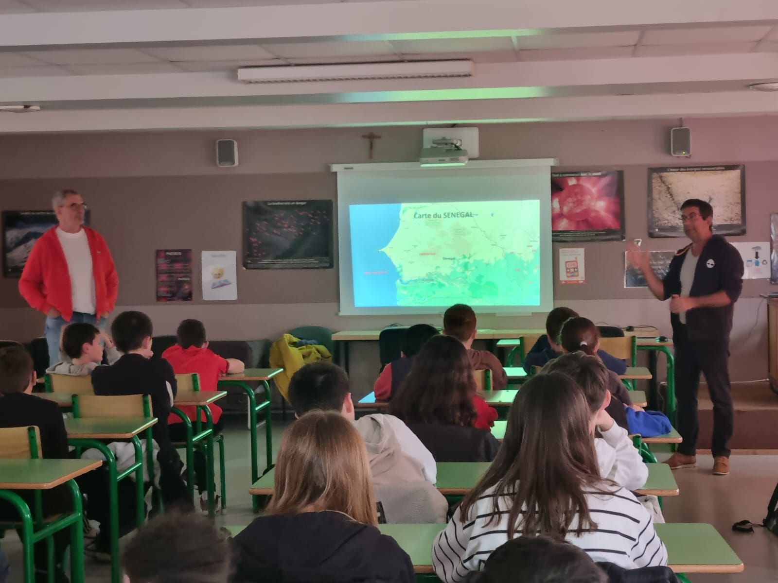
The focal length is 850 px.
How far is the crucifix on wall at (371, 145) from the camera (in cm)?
804.7
